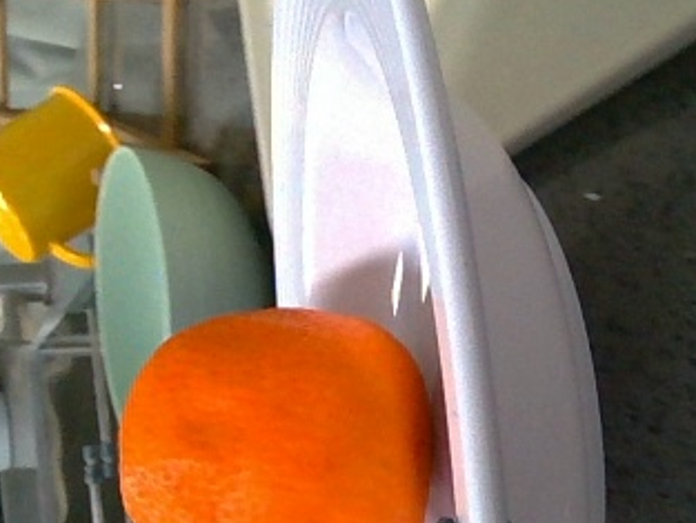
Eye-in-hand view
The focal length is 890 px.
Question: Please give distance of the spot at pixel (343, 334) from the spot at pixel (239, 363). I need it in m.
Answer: About 0.020 m.

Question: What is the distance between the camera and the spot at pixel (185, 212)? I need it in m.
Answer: Depth: 0.355 m.

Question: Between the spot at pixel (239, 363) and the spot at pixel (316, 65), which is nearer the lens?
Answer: Should be the spot at pixel (239, 363).

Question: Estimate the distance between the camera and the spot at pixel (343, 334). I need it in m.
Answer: The camera is 0.162 m from the spot at pixel (343, 334).

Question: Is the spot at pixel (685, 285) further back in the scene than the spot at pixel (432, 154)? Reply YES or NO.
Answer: YES

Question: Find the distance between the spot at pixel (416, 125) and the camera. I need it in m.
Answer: 0.086 m or so.

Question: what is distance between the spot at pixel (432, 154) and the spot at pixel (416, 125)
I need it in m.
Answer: Around 0.004 m.

